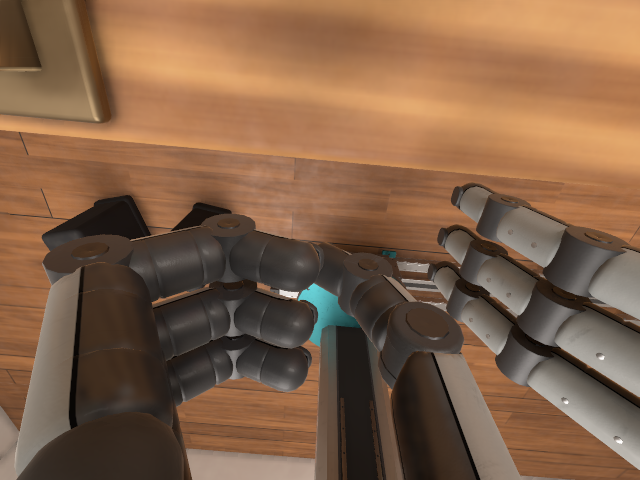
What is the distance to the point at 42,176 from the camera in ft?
3.780

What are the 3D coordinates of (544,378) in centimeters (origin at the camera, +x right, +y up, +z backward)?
(8.3, -5.1, -11.0)

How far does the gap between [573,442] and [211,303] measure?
2.768 m

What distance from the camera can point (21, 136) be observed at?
1081 mm

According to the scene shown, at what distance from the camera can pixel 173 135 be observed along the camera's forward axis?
0.201 meters

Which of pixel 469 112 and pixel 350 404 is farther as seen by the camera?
pixel 350 404

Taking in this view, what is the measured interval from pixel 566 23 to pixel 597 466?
120.58 inches

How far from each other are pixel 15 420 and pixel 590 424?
3078mm

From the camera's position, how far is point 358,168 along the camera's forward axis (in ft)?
3.597

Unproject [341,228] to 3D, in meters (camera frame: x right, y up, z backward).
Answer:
(0.088, 0.047, -1.218)

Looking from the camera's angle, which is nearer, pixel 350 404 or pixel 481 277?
pixel 481 277

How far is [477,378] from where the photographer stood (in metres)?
1.636

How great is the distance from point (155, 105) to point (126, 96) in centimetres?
1.8

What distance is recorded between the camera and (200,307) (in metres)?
0.091

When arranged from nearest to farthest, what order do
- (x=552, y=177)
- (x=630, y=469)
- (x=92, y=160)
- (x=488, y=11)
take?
(x=488, y=11), (x=552, y=177), (x=92, y=160), (x=630, y=469)

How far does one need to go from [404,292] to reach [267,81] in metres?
0.154

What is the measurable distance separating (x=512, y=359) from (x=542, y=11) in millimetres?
184

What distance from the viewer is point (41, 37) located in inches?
6.45

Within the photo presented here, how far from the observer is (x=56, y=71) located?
172 mm

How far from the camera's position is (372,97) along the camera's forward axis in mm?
186

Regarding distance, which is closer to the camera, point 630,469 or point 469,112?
point 469,112

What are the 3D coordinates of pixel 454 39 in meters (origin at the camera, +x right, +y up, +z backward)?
(0.077, 0.115, -0.170)

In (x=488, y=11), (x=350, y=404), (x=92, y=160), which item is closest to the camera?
(x=488, y=11)
